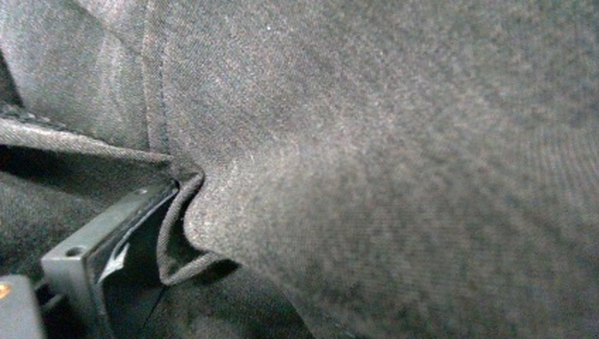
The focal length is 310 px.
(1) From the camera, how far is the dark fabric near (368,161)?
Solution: 8.8 centimetres
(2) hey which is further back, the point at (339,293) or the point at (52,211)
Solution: the point at (52,211)
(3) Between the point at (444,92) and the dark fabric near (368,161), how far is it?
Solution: 3.0 centimetres
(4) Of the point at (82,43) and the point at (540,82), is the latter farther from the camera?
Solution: no
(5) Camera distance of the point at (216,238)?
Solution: 9.3 centimetres
